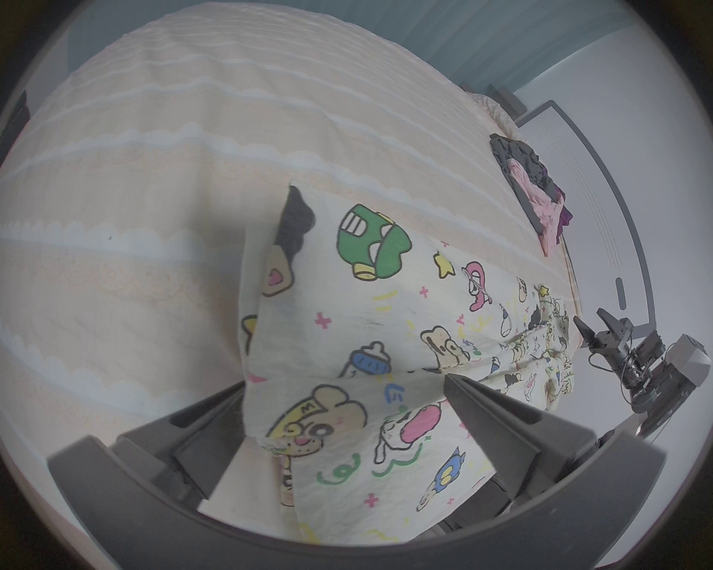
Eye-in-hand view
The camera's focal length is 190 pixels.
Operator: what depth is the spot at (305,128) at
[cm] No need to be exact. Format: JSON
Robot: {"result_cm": 12}
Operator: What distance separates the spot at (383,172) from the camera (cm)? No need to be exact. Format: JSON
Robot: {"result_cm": 15}
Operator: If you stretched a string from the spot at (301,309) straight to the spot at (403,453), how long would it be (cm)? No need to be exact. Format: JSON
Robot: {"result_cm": 10}
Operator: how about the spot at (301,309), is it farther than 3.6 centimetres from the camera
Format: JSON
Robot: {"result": true}
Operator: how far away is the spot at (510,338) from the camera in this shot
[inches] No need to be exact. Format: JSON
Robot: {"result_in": 7}
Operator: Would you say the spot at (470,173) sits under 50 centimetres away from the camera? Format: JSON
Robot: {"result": true}
